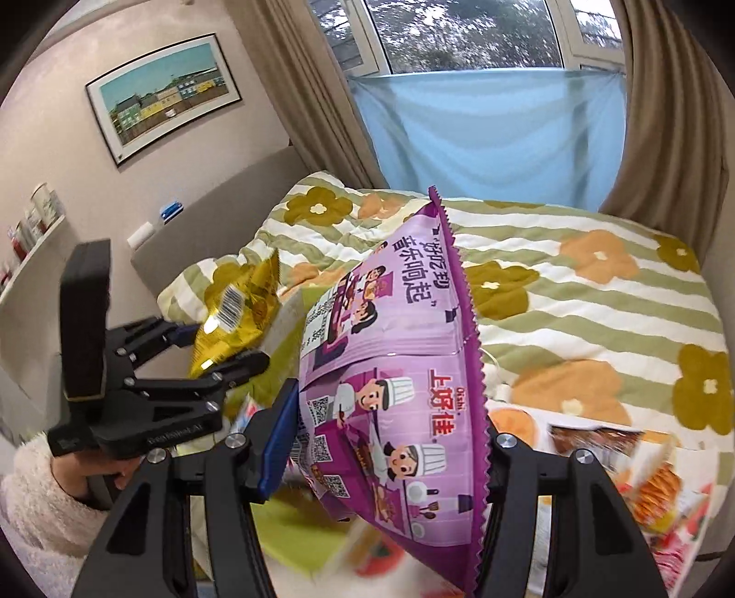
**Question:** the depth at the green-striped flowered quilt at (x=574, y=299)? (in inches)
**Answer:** 23

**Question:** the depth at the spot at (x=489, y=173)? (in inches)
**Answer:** 46

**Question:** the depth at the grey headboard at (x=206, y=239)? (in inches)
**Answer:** 42

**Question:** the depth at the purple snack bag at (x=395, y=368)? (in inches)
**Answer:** 3

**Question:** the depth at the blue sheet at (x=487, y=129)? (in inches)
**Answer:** 40

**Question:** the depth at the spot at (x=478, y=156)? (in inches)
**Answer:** 45

